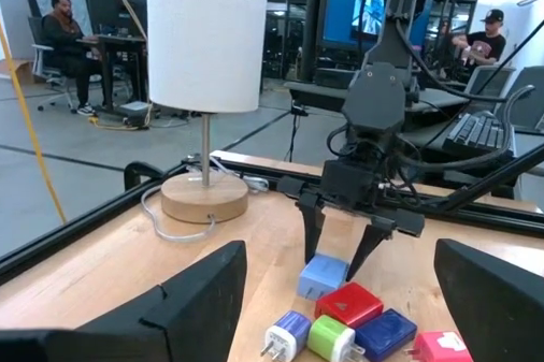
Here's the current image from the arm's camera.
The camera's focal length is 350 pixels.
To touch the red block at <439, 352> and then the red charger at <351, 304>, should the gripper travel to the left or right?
Left.

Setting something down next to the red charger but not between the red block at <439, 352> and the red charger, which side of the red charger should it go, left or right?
Left.

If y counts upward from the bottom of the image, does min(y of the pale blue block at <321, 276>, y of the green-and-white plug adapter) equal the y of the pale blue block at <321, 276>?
No.

